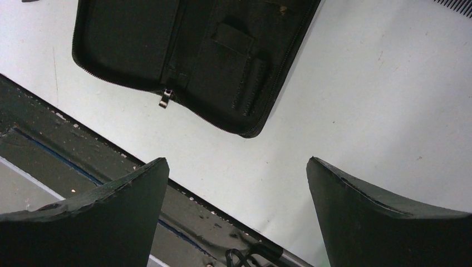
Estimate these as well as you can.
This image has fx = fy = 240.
In the left-right direction, the black case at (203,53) is displaced from the claw by 3 centimeters left.
For the fingertips to be even with the black case, the arm must advance 13 centimeters.
